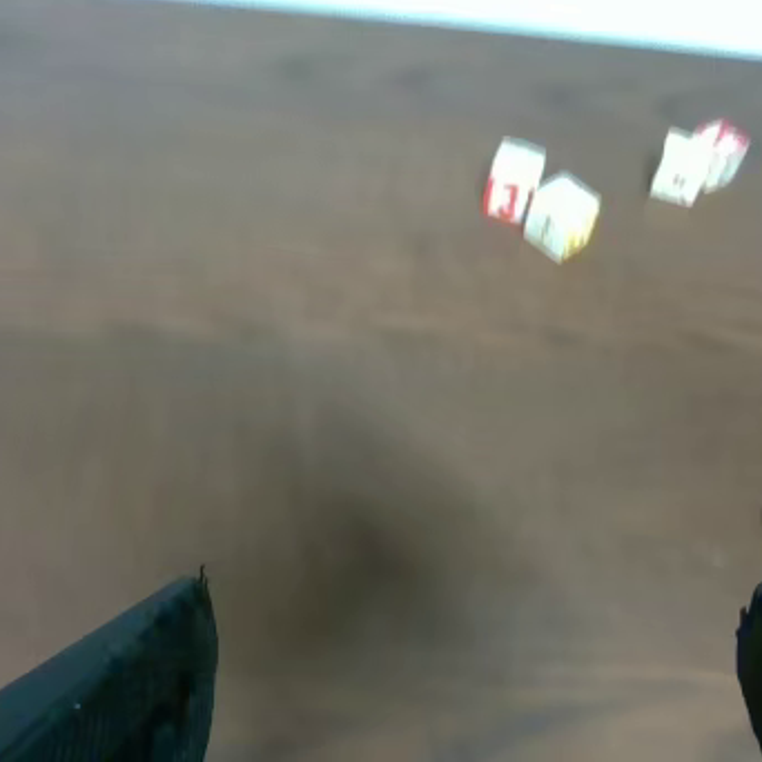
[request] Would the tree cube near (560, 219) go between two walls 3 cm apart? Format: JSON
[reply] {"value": false}
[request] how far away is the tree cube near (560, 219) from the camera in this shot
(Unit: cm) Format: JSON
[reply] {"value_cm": 41.9}
